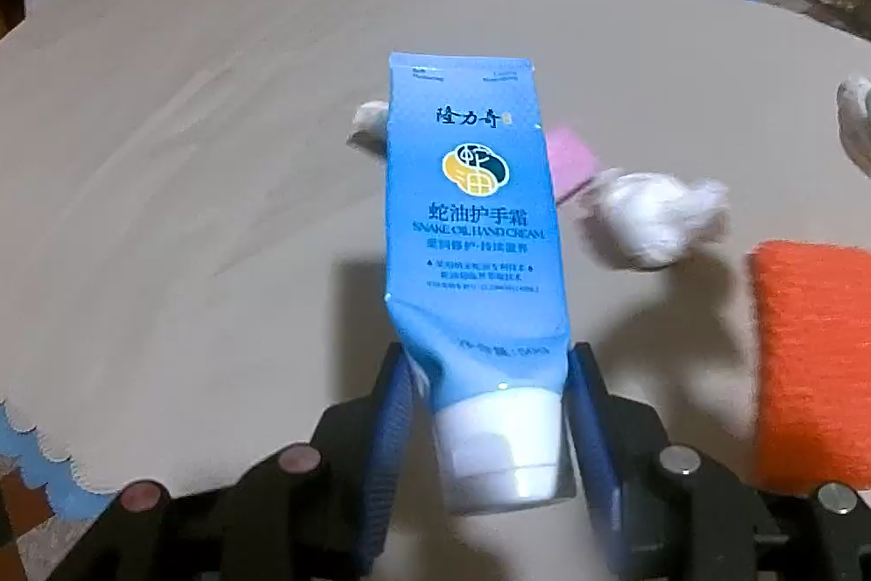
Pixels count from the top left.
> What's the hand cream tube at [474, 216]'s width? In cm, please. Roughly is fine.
4 cm
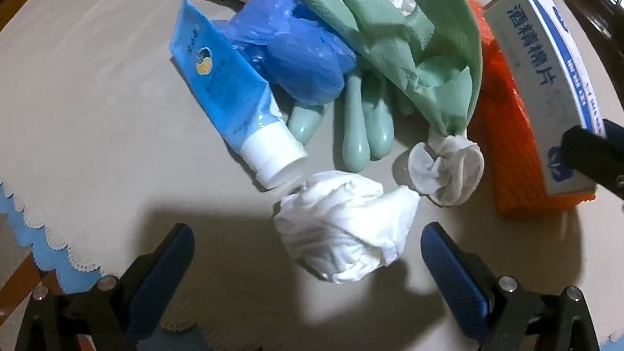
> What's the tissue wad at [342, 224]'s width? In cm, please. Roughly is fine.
6 cm
